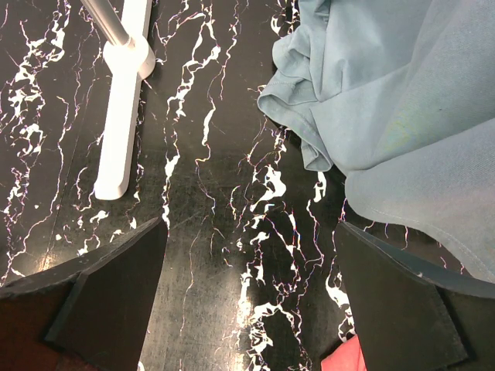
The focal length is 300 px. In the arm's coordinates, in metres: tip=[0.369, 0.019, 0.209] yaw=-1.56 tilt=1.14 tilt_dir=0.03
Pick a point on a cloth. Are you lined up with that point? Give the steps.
Cloth: pixel (382, 84)
Going straight down, the gripper lands at: (257, 252)
Gap right in the image ≈ 0.120 m
Gap up in the image ≈ 0.146 m
Image right, in the arm's axes = (cos(yaw), sin(yaw)) = (cos(-1.56), sin(-1.56)) = (0.011, -1.000)
Image up, in the arm's axes = (-sin(yaw), cos(yaw)) = (1.000, 0.011)
Move = gap right * image right + gap up * image up = 0.120 * (0.011, -1.000) + 0.146 * (1.000, 0.011) = (0.147, -0.118) m
New position = tip + move = (0.369, 0.019) + (0.147, -0.118) = (0.516, -0.099) m
Distance to move = sqrt(0.147^2 + (-0.118)^2) = 0.189 m
Lined up (within 0.02 m)? 0.189 >= 0.02, so no
